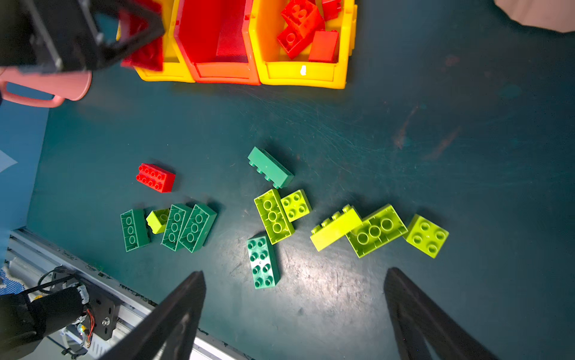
Could you figure out which of the spot at [191, 88] and the spot at [337, 270] is farther away?
the spot at [191, 88]

Give me the range from the camera to the spot at [119, 305]. Round it.
38 centimeters

Say which is nearer to the lens: the spot at [457, 307] or the spot at [189, 223].
the spot at [457, 307]

The spot at [186, 169] vs the spot at [484, 92]: is the first one nearer the camera?
no

Give me the direct distance from the spot at [186, 169] to the spot at [337, 270]. Round it.
29 centimeters

